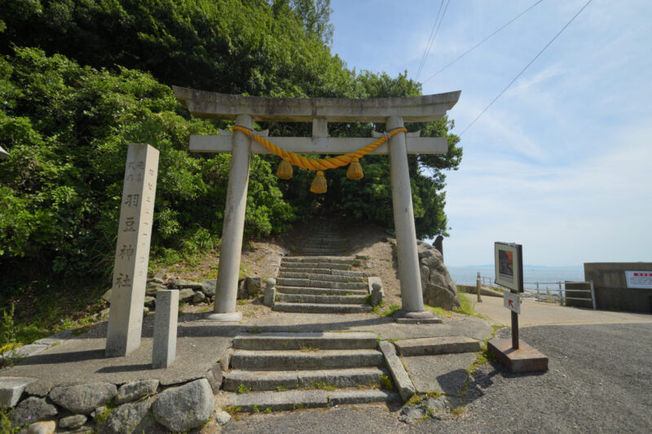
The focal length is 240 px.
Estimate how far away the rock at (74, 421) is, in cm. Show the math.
Endpoints: (57, 424), (87, 419)
Actual span ~ 32.3 cm
Apparent span = sqrt((87 - 57)**2 + (424 - 419)**2) = 30 px
Depth = focal length * actual span / apparent span = 240 * 32.3 / 30 = 258.4 cm
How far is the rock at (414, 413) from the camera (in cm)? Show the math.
Endpoints: (400, 412), (425, 413)
Actual span ~ 28.1 cm
Apparent span = sqrt((425 - 400)**2 + (413 - 412)**2) = 25 px
Depth = focal length * actual span / apparent span = 240 * 28.1 / 25 = 269.8 cm
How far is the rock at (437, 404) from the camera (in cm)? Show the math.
Endpoints: (427, 405), (447, 402)
Actual span ~ 23.8 cm
Apparent span = sqrt((447 - 427)**2 + (405 - 402)**2) = 20 px
Depth = focal length * actual span / apparent span = 240 * 23.8 / 20 = 285.6 cm
